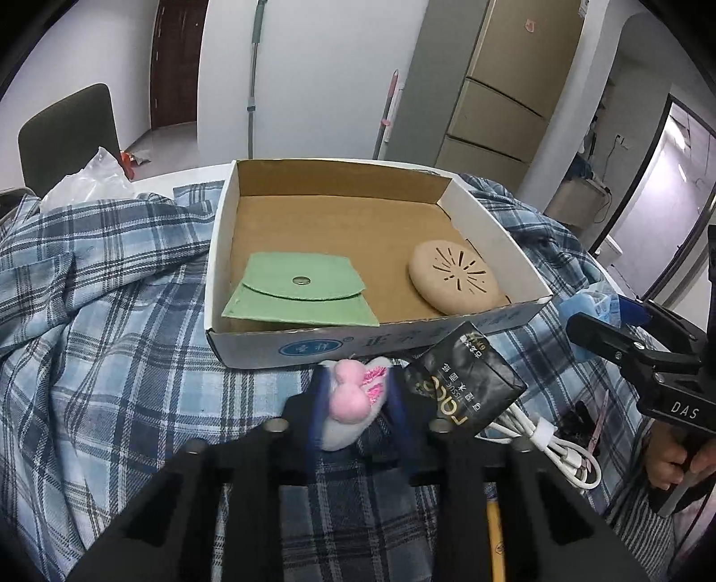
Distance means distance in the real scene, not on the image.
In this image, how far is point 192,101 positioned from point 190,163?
1587 mm

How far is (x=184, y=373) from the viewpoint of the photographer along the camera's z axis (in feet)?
0.421

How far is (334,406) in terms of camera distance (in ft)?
0.357

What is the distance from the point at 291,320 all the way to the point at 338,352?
3.9 centimetres

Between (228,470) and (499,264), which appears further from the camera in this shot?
(499,264)

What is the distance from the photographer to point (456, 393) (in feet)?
0.381

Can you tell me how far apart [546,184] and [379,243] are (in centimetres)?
160.4

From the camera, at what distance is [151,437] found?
98mm

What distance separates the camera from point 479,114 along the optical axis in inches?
30.24

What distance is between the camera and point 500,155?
36.68 inches

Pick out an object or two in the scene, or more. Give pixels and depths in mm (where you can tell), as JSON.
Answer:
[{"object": "box", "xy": [215, 251], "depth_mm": 131}, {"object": "shirt", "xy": [98, 277]}]

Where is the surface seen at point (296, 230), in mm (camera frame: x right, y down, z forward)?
(-51, -60, 219)

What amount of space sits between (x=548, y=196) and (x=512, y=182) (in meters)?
0.501

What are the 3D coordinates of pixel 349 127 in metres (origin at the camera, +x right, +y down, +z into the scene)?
(-0.038, -0.848, 1.146)

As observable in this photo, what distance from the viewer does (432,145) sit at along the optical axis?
93.7cm

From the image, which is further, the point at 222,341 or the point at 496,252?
the point at 496,252

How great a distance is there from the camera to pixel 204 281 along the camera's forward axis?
0.568 ft

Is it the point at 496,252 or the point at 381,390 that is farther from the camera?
the point at 496,252
